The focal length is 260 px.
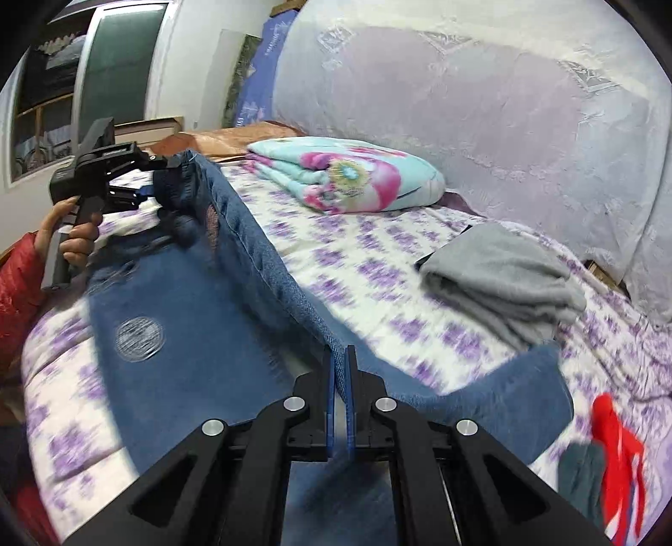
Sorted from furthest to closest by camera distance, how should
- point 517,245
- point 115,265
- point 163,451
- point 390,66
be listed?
point 390,66
point 517,245
point 115,265
point 163,451

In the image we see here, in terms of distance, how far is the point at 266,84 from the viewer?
1109 mm

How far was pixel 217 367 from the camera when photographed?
0.645ft

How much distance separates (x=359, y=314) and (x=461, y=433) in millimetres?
252

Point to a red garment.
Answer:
(614, 443)

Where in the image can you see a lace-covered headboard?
(465, 104)

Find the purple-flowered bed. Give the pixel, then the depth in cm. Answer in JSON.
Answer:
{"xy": [358, 270], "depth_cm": 38.5}

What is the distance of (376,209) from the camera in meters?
0.556

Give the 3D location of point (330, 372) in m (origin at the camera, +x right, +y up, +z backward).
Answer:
(-0.002, -0.039, -0.097)

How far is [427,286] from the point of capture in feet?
1.234

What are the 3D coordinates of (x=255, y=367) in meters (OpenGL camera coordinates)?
(-0.066, -0.077, -0.198)

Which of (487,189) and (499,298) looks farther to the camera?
(487,189)

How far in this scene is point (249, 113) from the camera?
4.093ft

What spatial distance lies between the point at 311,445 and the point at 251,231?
0.163 m

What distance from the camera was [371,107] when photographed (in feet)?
2.554

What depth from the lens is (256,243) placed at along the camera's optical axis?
18.4cm

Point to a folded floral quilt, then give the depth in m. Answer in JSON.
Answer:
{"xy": [349, 177], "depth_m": 0.482}

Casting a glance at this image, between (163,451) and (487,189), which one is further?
(487,189)

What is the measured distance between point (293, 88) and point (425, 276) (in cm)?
103.9

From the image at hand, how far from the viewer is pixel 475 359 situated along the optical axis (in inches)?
10.74

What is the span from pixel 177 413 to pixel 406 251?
0.434 metres
